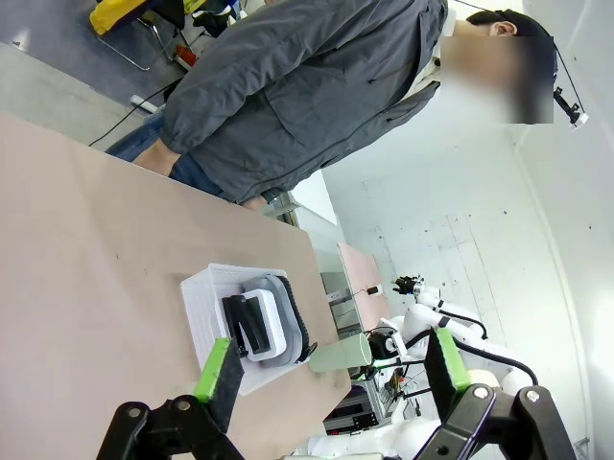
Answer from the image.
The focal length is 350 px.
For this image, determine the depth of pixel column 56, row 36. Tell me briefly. Roughly 1.44 m.
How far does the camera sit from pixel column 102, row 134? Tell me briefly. The camera is 1.70 m from pixel column 102, row 134.
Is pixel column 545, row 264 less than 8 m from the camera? yes
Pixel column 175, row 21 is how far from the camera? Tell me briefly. I'd say 2.06 m.
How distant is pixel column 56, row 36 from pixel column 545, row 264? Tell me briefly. 4.92 m or so.
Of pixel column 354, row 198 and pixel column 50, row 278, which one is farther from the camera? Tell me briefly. I think pixel column 354, row 198.
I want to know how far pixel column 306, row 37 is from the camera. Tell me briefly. The depth is 0.50 m.
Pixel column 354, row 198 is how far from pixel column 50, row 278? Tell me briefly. Approximately 4.32 m.
